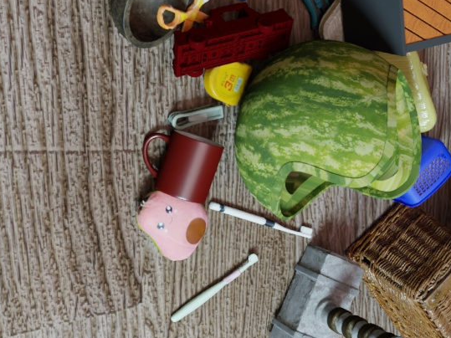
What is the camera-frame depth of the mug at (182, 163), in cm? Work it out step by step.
Edges: (142, 146), (216, 171)
Actual size across the view ≈ 10.7 cm
Size in pixels = √((216 − 142)² + (171 − 146)²) = 78 px
Focal length ≈ 770 px
Depth = focal length × actual size ÷ size in pixels = 770 × 10.7 ÷ 78 = 105.6 cm
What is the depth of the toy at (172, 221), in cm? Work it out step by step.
Edges: (138, 211), (202, 238)
Actual size across the view ≈ 9.7 cm
Size in pixels = √((202 − 138)² + (238 − 211)²) = 69 px
Depth = focal length × actual size ÷ size in pixels = 770 × 9.7 ÷ 69 = 108.2 cm
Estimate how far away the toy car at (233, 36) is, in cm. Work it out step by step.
Edges: (172, 51), (292, 19)
Actual size across the view ≈ 16.8 cm
Size in pixels = √((292 − 172)² + (51 − 19)²) = 124 px
Depth = focal length × actual size ÷ size in pixels = 770 × 16.8 ÷ 124 = 104.3 cm
